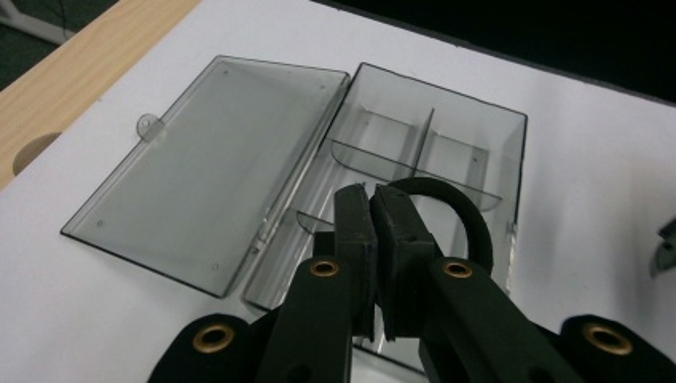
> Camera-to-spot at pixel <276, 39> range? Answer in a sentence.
The range from the camera to the spot at pixel <276, 39> is 0.322 m.
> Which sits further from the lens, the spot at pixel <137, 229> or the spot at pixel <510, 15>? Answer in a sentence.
Of the spot at pixel <510, 15> and the spot at pixel <137, 229>, the one with the larger depth is the spot at pixel <510, 15>.
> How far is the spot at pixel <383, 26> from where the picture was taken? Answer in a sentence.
The distance between the camera and the spot at pixel <383, 26> comes out to 0.342 m.
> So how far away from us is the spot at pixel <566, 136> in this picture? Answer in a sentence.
The camera is separated from the spot at pixel <566, 136> by 0.288 m.
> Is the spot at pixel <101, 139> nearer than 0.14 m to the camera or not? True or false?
False.
